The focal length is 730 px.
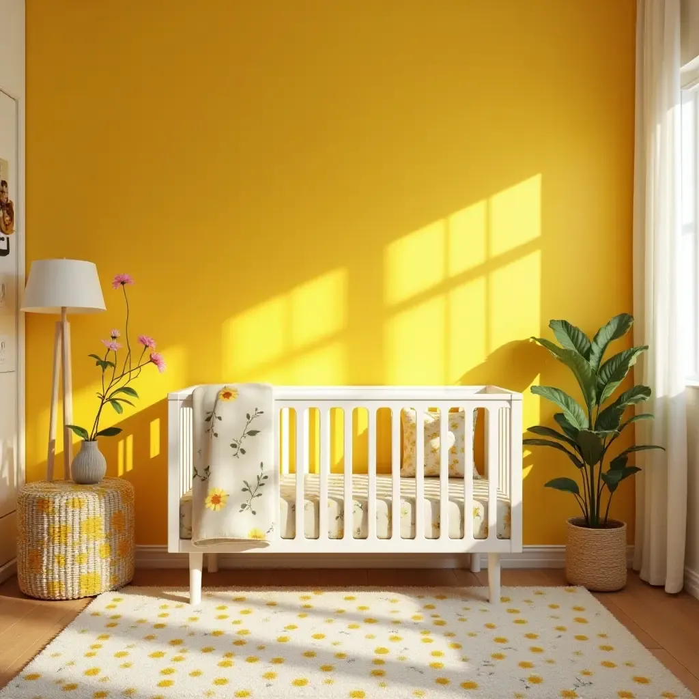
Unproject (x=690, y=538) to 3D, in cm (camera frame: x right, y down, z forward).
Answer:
(135, 75, 289)

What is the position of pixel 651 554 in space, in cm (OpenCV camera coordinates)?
(122, 83, 294)

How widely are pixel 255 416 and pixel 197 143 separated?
53.2 inches

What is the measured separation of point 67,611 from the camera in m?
2.61

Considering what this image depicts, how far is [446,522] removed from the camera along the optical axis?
2633mm

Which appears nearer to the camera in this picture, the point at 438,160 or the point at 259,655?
the point at 259,655

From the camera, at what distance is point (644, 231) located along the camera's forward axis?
3.09m

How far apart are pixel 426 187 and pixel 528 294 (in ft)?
2.15

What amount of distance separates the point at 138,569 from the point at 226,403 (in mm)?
1073

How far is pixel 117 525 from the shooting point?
2805 millimetres

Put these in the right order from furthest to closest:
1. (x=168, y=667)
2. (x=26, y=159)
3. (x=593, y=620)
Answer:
(x=26, y=159)
(x=593, y=620)
(x=168, y=667)

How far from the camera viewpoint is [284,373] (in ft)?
10.5

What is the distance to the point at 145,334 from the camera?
3211mm

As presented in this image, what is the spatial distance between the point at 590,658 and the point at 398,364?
1.44m

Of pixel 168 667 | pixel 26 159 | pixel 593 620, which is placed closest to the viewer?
pixel 168 667

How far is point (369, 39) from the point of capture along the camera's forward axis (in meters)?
3.21

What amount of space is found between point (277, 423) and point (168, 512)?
0.59m

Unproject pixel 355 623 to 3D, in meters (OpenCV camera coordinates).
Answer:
(0.02, 0.93, 2.46)

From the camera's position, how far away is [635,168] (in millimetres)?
3139

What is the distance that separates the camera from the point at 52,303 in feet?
9.23

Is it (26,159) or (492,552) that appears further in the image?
(26,159)

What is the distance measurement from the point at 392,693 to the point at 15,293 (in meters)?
2.26
